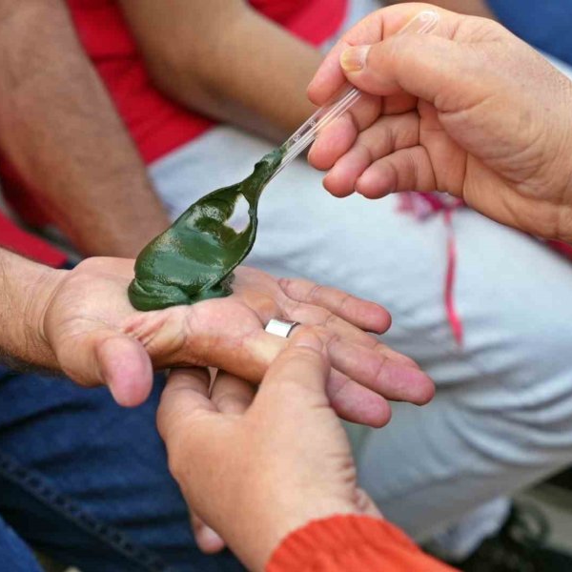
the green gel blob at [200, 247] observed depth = 62.5 centimetres.
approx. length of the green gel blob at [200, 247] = 9.5 centimetres.
